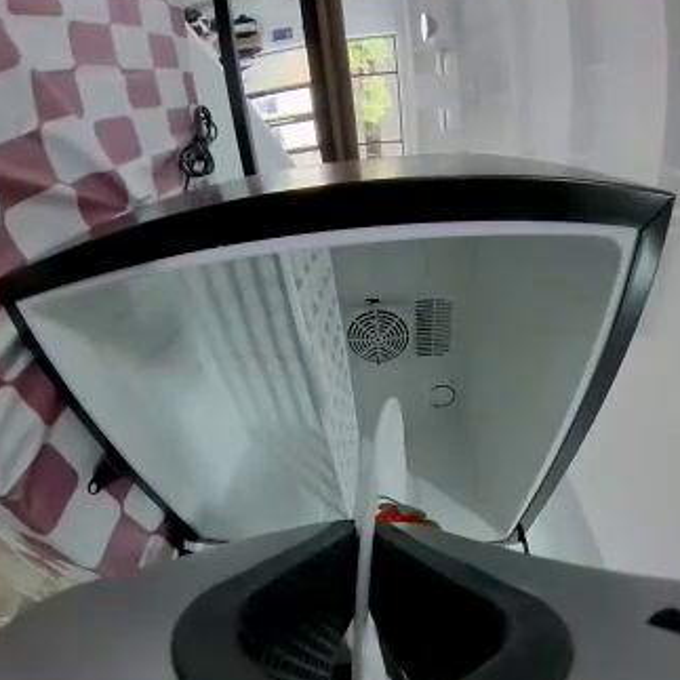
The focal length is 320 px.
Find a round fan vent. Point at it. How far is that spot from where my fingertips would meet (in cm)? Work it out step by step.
Where the fingertips would meet: at (385, 518), depth ≈ 11.0 cm
Round fan vent: at (380, 335), depth ≈ 39.9 cm
Ahead = object depth - fingertip depth = 39.9 - 11.0 = 28.9 cm
Right of the fingertips ≈ 1.3 cm
Down from the fingertips ≈ -10.0 cm
Distance = √(ahead² + right² + down²) = √(28.9² + 1.3² + (-10.0)²) = 30.6 cm
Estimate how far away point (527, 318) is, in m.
0.258
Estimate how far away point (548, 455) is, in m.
0.242
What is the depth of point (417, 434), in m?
0.481
